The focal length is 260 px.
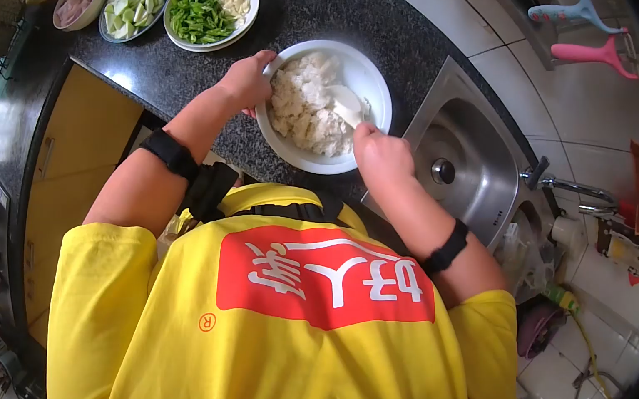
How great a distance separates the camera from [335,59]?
388 mm

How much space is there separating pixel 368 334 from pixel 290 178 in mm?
338

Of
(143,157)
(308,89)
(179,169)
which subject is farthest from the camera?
(308,89)

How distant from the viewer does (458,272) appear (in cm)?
26.3

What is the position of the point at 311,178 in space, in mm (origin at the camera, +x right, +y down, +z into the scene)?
(-14, -37, 464)

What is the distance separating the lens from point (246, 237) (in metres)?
0.20

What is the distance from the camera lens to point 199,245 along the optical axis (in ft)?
0.58

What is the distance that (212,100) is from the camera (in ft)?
0.80

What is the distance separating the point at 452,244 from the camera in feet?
0.90

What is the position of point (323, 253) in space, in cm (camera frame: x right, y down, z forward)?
(0.5, 5.0, 23.2)

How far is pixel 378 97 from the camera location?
399mm

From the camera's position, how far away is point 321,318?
179mm

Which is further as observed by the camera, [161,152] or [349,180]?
[349,180]

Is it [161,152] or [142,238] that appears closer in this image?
[142,238]

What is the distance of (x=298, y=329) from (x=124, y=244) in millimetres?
152

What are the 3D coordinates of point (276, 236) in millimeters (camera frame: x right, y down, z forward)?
(-38, 33, 228)

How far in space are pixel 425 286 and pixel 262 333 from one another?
0.14 m

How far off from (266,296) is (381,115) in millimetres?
349

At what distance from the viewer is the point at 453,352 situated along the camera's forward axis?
16.0 cm

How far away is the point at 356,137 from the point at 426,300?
0.24 metres

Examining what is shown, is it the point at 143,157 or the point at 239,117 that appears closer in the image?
the point at 143,157

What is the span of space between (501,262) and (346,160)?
610 mm

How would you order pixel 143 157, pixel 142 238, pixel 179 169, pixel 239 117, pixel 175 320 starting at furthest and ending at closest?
pixel 239 117, pixel 179 169, pixel 143 157, pixel 142 238, pixel 175 320
